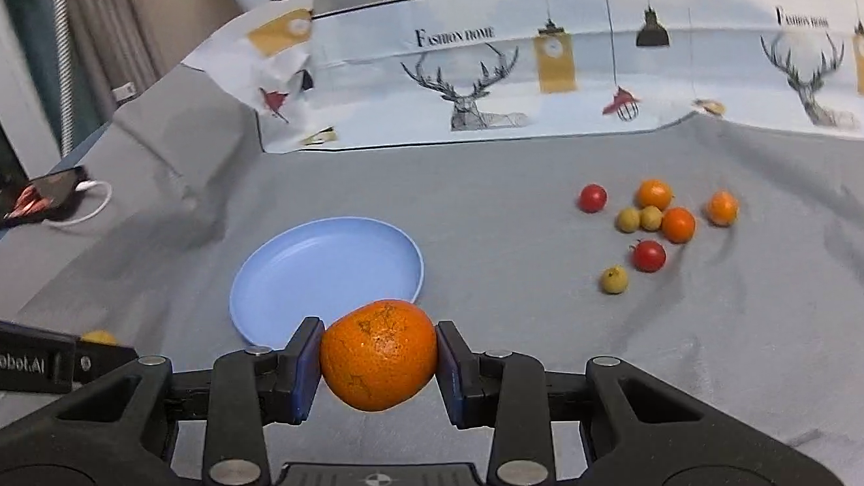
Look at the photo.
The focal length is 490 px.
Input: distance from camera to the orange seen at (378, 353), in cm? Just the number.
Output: 11.7
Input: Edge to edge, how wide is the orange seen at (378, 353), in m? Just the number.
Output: 0.031
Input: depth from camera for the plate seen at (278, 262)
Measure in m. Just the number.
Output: 0.534
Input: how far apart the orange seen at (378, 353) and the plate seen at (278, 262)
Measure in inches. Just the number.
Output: 17.0
